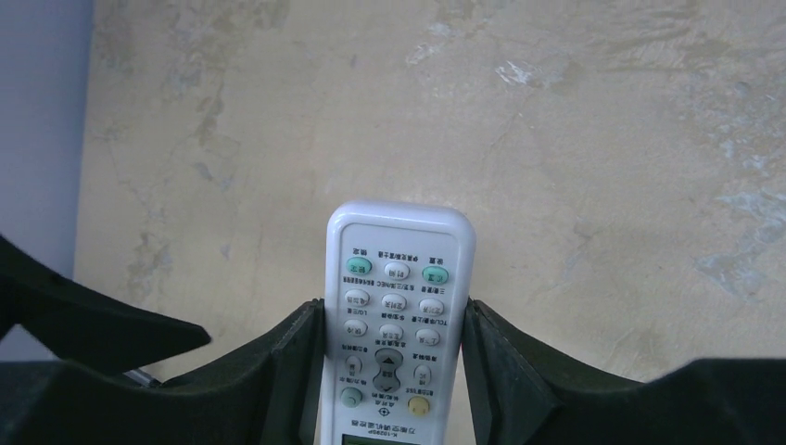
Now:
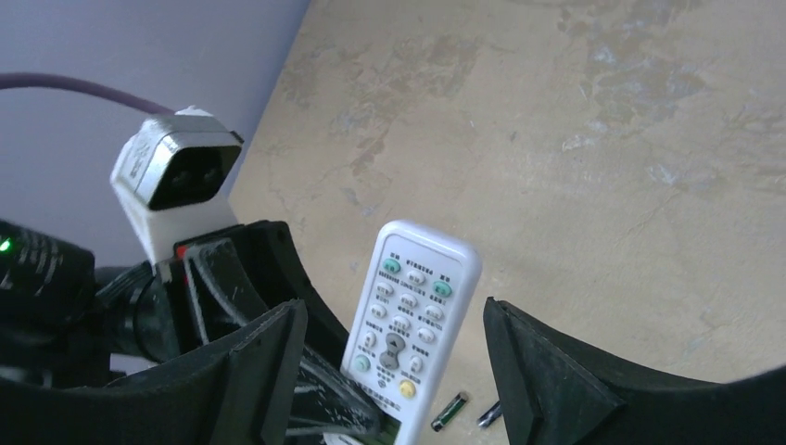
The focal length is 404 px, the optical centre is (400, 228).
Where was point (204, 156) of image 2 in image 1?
moved
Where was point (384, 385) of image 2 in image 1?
moved
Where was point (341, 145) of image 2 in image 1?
[179, 112]
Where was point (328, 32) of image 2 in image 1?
out of view
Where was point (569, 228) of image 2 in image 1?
[430, 158]
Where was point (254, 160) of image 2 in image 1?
[93, 151]
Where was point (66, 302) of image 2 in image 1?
moved
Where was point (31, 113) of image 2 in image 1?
out of view
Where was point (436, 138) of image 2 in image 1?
[274, 81]
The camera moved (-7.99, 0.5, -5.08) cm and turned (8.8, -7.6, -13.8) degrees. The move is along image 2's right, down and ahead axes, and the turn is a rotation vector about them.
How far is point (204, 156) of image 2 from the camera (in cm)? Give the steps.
In image 1: it moved, so can't triangulate
Depth ≈ 18.7 cm
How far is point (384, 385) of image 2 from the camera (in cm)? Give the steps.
In image 1: it moved, so can't triangulate
Depth ≈ 19.1 cm
